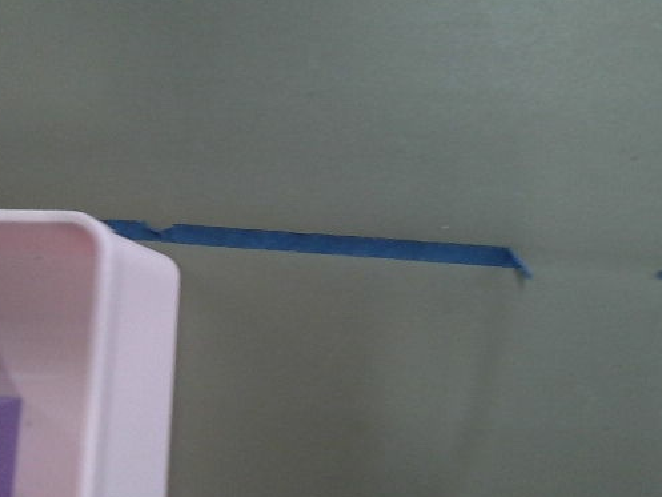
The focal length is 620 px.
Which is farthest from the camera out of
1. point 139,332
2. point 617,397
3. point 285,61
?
point 285,61

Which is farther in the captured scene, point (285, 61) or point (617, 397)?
point (285, 61)

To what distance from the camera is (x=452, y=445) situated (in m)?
0.299

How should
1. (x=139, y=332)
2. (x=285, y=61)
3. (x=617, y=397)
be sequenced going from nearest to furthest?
(x=139, y=332)
(x=617, y=397)
(x=285, y=61)

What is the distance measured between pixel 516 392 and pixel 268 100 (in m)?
0.192

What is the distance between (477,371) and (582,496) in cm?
7.7

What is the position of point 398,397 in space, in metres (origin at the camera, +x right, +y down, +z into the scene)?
(0.034, 0.074, 0.302)

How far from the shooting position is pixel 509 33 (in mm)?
309

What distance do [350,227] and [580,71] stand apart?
138mm

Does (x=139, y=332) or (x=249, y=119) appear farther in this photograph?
(x=249, y=119)

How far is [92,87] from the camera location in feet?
1.070

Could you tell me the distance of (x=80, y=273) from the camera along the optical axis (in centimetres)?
31.7

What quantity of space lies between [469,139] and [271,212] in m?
0.106

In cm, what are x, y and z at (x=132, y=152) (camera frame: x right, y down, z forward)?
(-10.3, -5.0, 32.2)

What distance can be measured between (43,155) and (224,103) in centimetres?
9.9

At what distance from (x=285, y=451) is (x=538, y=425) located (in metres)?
0.125

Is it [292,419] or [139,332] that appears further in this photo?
[292,419]

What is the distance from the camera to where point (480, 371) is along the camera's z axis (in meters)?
0.300

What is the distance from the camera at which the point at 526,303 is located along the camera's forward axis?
0.300m

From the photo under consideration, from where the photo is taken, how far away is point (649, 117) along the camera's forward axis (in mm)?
300

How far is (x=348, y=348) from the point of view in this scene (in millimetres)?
306

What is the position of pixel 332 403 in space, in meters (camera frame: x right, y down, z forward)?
(0.001, 0.077, 0.305)

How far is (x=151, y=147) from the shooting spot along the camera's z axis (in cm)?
32.1
